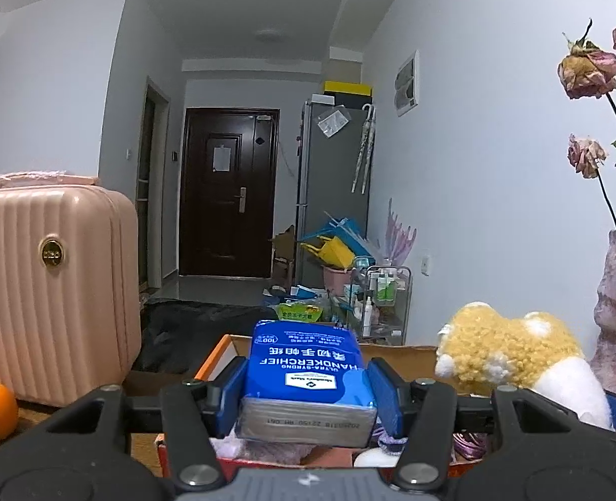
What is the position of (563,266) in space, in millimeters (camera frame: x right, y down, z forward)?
(669, 32, 823)

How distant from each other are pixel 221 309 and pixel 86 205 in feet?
2.939

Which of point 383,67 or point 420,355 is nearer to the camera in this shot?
point 420,355

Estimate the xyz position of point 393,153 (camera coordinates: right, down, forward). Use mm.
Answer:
(554, -635, 2362)

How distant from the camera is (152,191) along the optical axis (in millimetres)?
3671

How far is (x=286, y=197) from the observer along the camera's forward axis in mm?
4660

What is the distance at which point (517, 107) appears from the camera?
102.5 cm

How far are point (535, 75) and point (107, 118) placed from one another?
2.569 meters

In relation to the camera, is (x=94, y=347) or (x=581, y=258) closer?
(x=94, y=347)

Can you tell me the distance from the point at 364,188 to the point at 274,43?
2.047 metres

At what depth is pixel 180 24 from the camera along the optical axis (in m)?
3.071

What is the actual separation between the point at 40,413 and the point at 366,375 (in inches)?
14.83

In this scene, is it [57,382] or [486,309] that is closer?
[486,309]

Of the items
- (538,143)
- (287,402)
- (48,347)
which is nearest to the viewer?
(287,402)

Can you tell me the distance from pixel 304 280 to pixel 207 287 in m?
1.655

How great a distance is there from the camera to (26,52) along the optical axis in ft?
6.696

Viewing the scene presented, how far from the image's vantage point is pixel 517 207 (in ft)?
3.442

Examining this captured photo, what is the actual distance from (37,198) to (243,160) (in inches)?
174.40

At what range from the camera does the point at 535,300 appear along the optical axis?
0.938 m

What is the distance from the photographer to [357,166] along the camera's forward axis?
2.919 m

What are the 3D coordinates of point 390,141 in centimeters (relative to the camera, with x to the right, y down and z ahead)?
(55.5, -74.2, 244.2)

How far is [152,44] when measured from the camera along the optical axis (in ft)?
9.483

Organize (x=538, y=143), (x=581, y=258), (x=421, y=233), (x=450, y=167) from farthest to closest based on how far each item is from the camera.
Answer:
(x=421, y=233) > (x=450, y=167) > (x=538, y=143) > (x=581, y=258)
